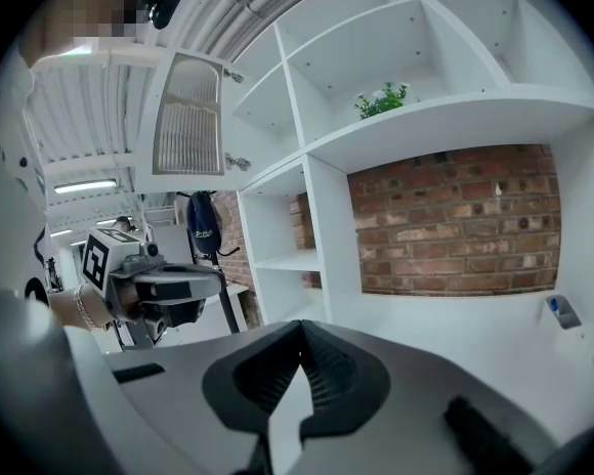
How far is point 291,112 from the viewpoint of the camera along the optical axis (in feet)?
1.746

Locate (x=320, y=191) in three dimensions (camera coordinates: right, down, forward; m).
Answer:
(0.051, -0.103, 0.338)

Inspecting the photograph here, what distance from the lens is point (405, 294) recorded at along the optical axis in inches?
18.64

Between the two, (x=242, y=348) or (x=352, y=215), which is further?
(x=352, y=215)

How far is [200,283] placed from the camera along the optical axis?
15.4 cm

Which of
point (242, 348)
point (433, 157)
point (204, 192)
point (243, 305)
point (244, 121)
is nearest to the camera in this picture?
point (242, 348)

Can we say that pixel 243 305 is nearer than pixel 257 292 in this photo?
No

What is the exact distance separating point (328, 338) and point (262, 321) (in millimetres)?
1260

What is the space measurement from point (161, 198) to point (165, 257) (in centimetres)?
236.4

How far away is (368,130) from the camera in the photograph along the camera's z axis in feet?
0.780

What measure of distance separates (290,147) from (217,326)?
117.6 cm

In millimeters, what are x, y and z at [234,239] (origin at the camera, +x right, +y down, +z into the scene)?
(-512, 10, 1205)

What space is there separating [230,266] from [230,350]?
1.405 metres

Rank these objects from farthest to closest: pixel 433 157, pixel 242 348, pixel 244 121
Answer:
pixel 244 121 → pixel 433 157 → pixel 242 348

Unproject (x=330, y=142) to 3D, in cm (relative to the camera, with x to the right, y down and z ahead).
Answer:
(6.5, -19.0, 27.9)

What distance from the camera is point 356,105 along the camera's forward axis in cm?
34.7

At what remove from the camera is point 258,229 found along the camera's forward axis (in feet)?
1.737

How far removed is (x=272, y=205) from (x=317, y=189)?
11.59 inches

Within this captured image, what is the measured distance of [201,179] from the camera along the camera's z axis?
15.70 inches

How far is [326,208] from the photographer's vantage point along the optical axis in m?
0.353

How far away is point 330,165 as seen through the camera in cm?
39.9

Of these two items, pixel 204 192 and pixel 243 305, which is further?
pixel 243 305

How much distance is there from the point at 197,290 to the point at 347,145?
368 mm
